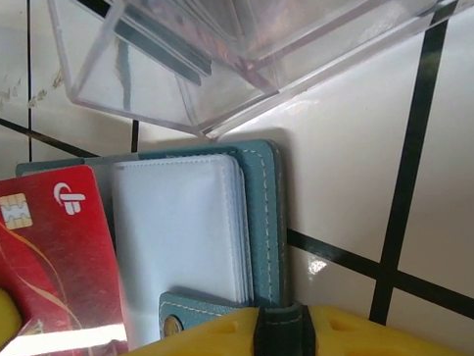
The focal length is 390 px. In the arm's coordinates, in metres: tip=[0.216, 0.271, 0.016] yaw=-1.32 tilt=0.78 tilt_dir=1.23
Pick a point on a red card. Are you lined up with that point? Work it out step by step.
Red card: pixel (35, 229)
Going straight down, the gripper lands at: (284, 327)
Error right in the picture ≈ -0.084 m
Error up in the picture ≈ 0.019 m
Picture right, in the arm's axes = (cos(yaw), sin(yaw)) = (cos(-1.32), sin(-1.32)) = (0.248, -0.969)
Picture up, in the arm's axes = (-sin(yaw), cos(yaw)) = (0.969, 0.248)
Move = error right × picture right + error up × picture up = -0.084 × (0.248, -0.969) + 0.019 × (0.969, 0.248) = (-0.002, 0.086) m
Target = tip + move = (0.216, 0.271) + (-0.002, 0.086) = (0.214, 0.357) m
Length of the move = √((-0.002)² + 0.086²) = 0.086 m
Lined up (within 0.02 m)? 0.086 ≥ 0.02, so no
